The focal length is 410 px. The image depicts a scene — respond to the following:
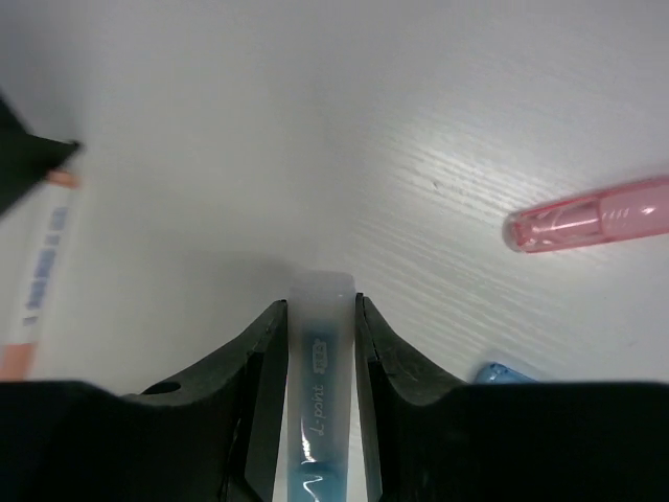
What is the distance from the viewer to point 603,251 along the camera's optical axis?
0.691ft

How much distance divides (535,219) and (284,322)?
14.4 cm

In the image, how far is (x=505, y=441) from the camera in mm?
31

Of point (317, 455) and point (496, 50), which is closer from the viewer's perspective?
point (317, 455)

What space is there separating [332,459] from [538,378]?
12.5 centimetres

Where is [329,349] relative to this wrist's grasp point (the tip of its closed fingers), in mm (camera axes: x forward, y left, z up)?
(2, -3, -16)

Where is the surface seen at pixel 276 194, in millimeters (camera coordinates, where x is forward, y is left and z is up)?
(216, 31, 31)

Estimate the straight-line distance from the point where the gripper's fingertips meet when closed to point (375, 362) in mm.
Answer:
63

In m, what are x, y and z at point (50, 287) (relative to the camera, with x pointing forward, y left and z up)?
(0.221, 0.154, -0.018)

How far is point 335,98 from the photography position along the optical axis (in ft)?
0.697

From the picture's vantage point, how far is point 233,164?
21.6cm

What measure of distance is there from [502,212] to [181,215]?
168mm

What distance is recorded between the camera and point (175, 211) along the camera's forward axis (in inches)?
8.63

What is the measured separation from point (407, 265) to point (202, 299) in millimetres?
111

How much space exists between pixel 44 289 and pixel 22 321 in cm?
2.6

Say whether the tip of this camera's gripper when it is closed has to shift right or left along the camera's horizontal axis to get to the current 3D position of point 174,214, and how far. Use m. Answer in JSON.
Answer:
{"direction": "left", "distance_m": 0.081}

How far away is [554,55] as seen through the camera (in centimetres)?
20.6

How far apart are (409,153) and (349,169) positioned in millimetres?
32

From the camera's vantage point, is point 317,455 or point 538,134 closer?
point 317,455

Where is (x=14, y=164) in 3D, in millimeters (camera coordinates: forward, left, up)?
(186, 147, 41)

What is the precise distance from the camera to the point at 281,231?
8.56 inches

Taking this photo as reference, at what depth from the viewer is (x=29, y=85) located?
0.218 metres

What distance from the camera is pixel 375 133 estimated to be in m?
0.212

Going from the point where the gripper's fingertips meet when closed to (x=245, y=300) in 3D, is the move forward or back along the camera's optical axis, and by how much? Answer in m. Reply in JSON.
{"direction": "forward", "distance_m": 0.071}
